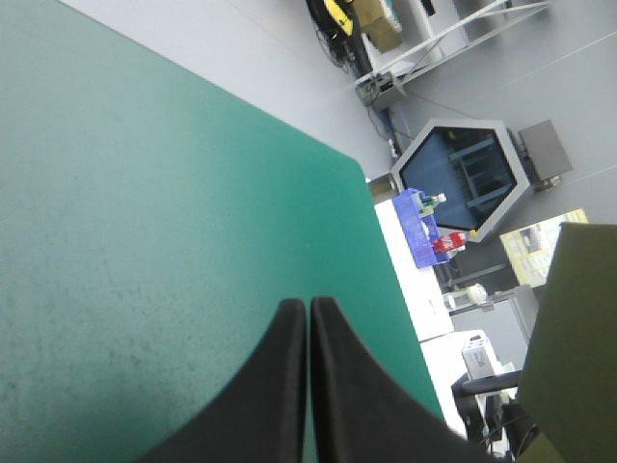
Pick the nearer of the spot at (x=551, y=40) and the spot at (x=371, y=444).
The spot at (x=371, y=444)
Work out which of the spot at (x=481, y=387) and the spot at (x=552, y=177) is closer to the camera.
The spot at (x=481, y=387)
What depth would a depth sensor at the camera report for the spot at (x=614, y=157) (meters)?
~3.30 metres
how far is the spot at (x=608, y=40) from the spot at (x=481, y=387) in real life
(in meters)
~3.26 metres
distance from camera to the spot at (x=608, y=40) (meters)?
~3.43 metres
